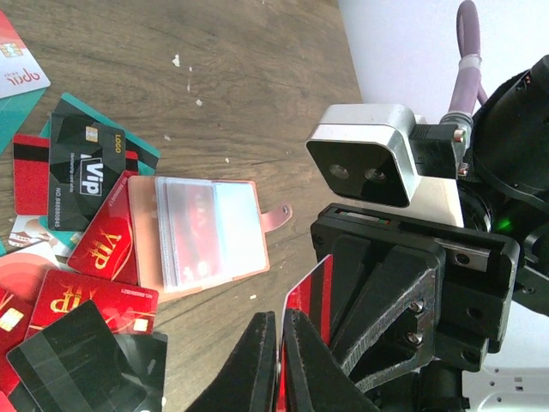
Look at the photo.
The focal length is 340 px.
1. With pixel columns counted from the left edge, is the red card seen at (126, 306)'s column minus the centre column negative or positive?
Negative.
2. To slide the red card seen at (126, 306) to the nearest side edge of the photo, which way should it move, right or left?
Left.
